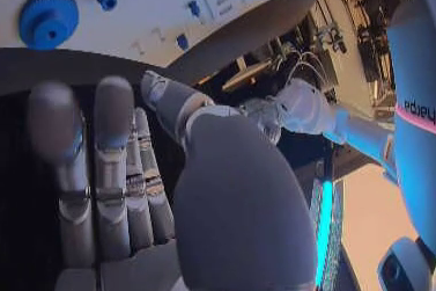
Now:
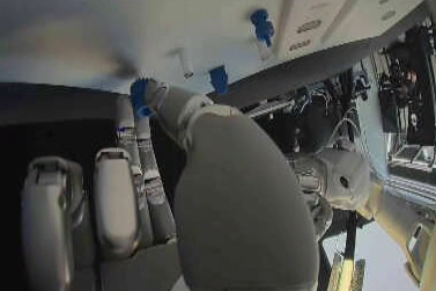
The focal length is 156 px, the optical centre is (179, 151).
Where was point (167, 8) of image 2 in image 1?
[148, 13]
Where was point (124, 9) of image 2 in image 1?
[132, 16]
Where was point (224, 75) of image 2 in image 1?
[186, 40]
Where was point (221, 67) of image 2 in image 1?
[183, 34]
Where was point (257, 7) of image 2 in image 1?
[188, 1]
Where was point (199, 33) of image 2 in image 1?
[164, 19]
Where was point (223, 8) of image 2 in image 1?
[172, 6]
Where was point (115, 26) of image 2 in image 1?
[128, 23]
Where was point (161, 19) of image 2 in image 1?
[146, 17]
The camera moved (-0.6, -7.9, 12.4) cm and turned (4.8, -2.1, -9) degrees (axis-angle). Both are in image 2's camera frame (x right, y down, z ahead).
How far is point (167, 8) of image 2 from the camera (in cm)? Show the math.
Same point in image 1: (148, 13)
Lens distortion: too large to triangulate
Depth ~ 7.2 cm
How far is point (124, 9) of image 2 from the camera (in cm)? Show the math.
Same point in image 1: (132, 16)
Lens distortion: too large to triangulate
Depth ~ 6.4 cm
